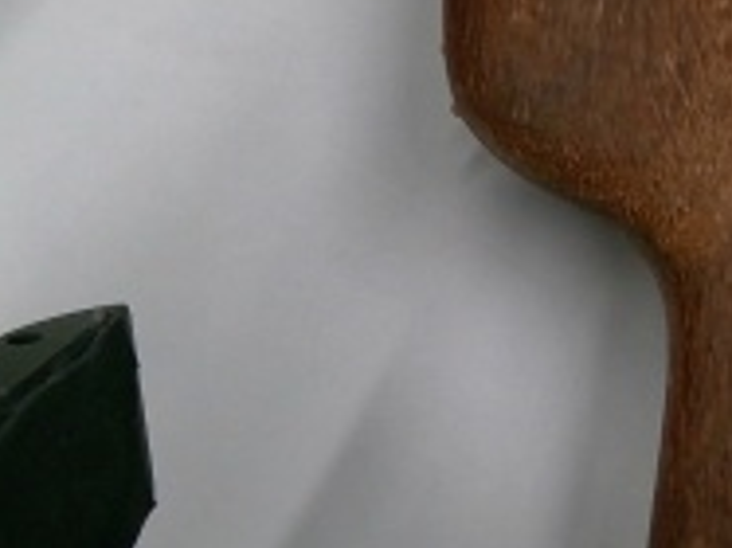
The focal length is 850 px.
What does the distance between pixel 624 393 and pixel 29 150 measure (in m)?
0.105

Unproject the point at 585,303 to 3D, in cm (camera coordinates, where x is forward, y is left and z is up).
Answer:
(13.5, -3.6, -0.5)

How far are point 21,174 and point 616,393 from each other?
0.339 ft

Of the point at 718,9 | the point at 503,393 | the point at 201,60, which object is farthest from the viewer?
the point at 201,60

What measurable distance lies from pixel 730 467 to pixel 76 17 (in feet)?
0.431

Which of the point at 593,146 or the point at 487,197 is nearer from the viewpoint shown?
the point at 593,146

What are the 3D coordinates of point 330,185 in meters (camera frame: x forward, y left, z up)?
(0.146, 0.005, 0.014)

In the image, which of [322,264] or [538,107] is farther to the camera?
[322,264]

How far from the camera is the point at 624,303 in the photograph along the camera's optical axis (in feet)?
0.442

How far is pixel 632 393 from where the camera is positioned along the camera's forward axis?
0.426 feet

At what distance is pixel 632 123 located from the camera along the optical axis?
0.106 meters

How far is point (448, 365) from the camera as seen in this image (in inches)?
5.27

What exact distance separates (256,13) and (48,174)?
4.5cm

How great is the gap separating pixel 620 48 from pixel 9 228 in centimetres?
10.0

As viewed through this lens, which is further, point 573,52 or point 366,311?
point 366,311

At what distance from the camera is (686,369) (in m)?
0.103

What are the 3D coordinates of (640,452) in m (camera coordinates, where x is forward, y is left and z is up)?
(0.126, -0.043, -0.028)

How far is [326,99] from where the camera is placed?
0.151 meters

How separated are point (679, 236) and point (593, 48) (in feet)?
0.087

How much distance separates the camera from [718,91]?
0.341 feet

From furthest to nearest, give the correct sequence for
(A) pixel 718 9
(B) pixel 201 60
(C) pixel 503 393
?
(B) pixel 201 60 → (C) pixel 503 393 → (A) pixel 718 9

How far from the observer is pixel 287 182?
0.482 feet

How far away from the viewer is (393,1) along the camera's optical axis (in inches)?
6.18
